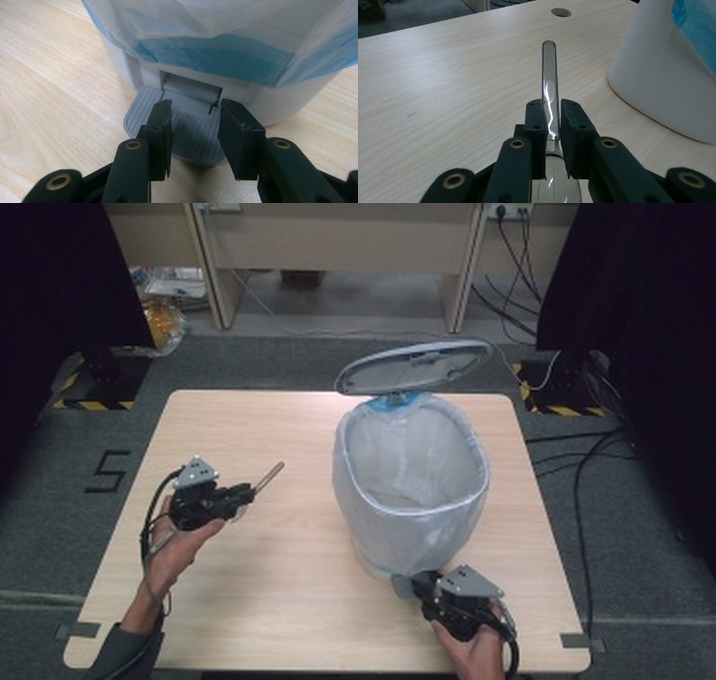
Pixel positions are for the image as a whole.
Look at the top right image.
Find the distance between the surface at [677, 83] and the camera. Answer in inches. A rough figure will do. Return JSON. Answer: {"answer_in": 8}
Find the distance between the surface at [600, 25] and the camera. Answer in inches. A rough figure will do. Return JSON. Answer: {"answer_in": 16}
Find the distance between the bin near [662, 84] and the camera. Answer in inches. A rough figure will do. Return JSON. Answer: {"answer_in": 8}
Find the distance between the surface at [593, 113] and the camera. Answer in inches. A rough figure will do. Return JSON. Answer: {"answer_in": 10}
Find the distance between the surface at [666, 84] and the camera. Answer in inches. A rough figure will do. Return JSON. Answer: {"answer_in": 8}
